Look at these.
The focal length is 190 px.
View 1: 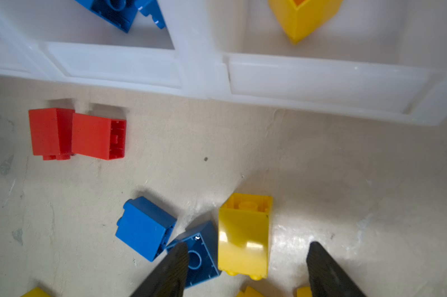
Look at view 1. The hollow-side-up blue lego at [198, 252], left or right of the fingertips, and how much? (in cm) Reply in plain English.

Compared with the fingertips, the hollow-side-up blue lego at [198, 252] sits off to the side by 3 centimeters to the left.

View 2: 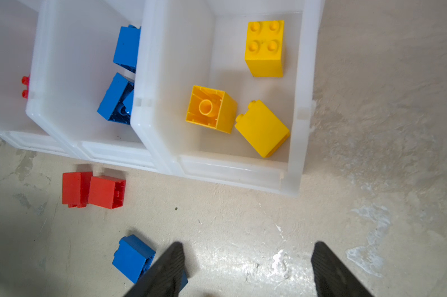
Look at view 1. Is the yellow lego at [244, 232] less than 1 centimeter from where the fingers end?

No.

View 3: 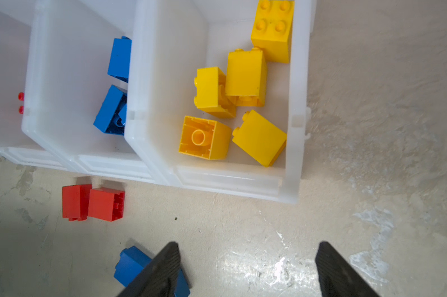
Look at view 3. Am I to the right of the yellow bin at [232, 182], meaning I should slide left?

Yes.

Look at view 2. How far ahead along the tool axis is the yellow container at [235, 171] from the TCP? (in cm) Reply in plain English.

Along the tool axis, the yellow container at [235, 171] sits beyond the tool tip by 7 centimeters.

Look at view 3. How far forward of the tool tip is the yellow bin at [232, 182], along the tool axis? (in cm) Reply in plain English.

The approach-axis offset between the TCP and the yellow bin at [232, 182] is 7 centimeters.

